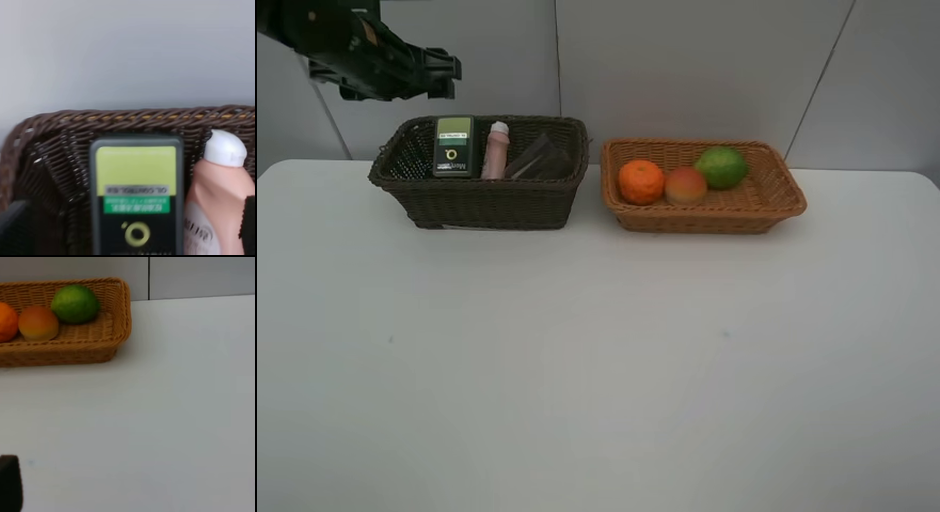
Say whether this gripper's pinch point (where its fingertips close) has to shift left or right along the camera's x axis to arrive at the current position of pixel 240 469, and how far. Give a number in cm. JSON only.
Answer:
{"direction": "right", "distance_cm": 13.4}

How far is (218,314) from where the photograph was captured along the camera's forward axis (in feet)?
2.02

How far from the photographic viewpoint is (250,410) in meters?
0.46

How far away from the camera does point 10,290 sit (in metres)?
0.61

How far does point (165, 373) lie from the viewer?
518 millimetres

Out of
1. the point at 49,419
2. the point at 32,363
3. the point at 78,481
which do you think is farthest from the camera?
the point at 32,363

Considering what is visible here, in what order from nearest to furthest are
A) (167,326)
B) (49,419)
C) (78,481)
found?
(78,481), (49,419), (167,326)

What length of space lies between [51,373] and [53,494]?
0.21 meters

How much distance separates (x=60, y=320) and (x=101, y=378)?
0.16 m

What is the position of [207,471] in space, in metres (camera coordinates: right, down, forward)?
(0.099, 0.108, 0.398)

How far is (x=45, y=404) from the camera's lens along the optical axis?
1.607ft

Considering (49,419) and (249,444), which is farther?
(49,419)

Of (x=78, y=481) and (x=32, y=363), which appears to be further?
(x=32, y=363)

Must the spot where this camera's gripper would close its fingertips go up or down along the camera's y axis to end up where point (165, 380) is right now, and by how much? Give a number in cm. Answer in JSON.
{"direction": "up", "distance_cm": 3.7}

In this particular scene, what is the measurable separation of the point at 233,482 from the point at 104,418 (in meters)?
0.19

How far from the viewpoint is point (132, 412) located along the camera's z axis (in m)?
0.47

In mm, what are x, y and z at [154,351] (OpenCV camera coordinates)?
(48, -57, 555)

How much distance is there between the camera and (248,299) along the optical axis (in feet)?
2.11

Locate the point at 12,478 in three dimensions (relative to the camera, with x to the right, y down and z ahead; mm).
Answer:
(-40, 33, 112)

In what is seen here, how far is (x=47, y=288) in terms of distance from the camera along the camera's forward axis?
0.61 metres

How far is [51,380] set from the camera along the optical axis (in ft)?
1.72

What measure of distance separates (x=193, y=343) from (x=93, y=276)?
231mm

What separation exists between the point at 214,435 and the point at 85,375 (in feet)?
0.74

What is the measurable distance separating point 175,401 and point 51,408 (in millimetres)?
186

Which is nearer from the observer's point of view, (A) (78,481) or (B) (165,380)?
(A) (78,481)

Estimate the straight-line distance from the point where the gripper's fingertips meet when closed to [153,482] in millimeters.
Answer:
288

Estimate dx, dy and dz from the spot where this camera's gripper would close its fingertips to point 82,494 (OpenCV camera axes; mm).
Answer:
(-60, 101, 268)
